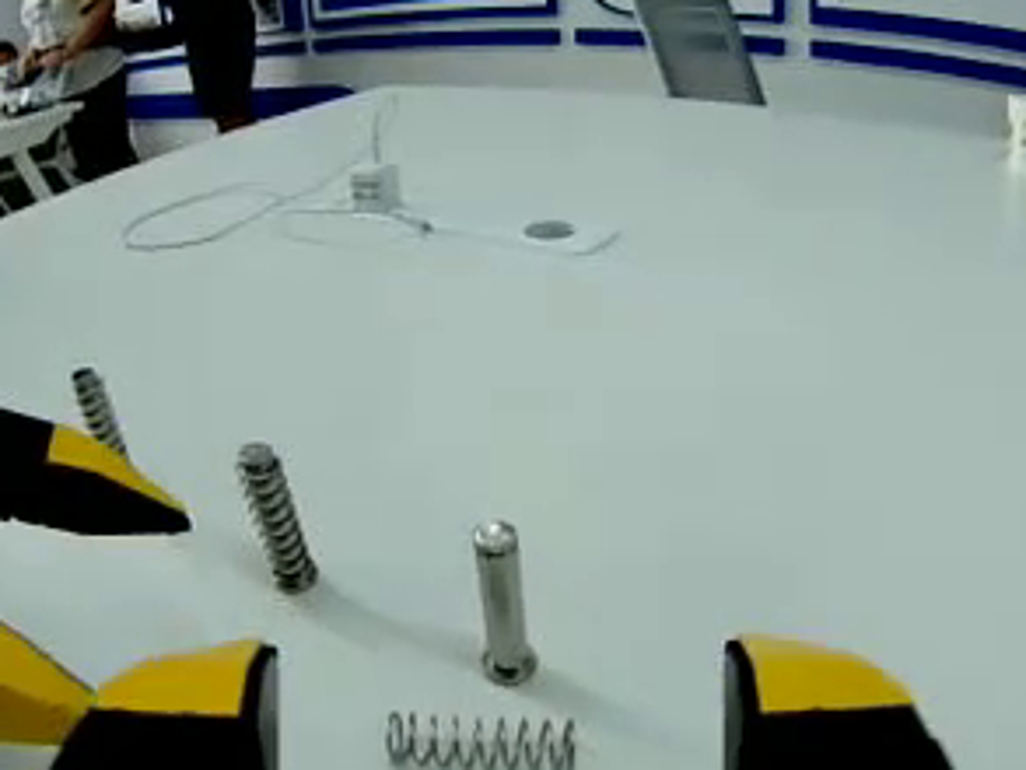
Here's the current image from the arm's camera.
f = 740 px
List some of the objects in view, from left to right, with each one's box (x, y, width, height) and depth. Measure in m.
metal spring: [70, 368, 56, 87]; 0.273 m
metal spring: [238, 441, 81, 154]; 0.219 m
white power adapter: [350, 164, 53, 50]; 0.605 m

